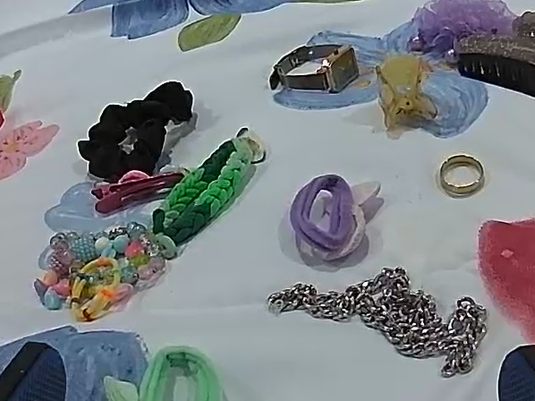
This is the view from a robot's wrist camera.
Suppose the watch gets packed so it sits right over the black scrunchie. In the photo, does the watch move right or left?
left

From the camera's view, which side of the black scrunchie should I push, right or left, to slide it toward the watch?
left

